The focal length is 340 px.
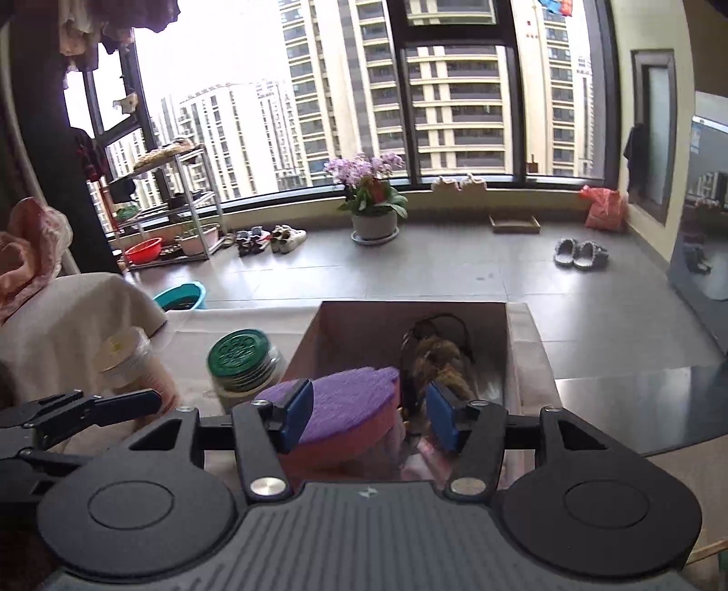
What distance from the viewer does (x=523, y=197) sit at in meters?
1.88

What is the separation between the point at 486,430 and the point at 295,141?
2.35 metres

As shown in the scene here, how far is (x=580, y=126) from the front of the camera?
1.64 meters

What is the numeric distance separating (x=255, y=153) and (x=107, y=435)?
7.443 ft

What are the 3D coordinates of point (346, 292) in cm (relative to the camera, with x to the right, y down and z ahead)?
(-10.7, -6.3, 151.2)

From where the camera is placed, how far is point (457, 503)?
53 millimetres

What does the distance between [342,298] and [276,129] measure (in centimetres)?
138.5

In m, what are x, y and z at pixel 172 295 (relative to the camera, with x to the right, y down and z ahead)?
(-0.986, -0.057, 1.477)

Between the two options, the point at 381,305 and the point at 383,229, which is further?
the point at 383,229

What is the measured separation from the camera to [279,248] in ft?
6.58

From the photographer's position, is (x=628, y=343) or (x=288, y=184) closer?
(x=628, y=343)

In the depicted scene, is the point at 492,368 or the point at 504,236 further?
the point at 504,236

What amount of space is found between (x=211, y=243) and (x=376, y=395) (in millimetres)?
2343

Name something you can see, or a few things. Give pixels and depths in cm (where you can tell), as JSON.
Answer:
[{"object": "cardboard box", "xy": [510, 336], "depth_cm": 28.7}, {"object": "brown furry toy", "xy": [437, 359], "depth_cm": 28.7}, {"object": "pale cloth", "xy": [59, 313]}, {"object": "cloth-covered table", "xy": [255, 323]}, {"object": "sponge", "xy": [351, 405], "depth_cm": 21.3}, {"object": "green lid", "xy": [241, 359], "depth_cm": 27.8}]

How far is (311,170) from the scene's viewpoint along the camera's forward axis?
217.0cm

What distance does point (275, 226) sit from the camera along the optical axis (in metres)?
2.29

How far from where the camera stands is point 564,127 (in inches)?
65.77

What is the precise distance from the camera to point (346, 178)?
1.73m
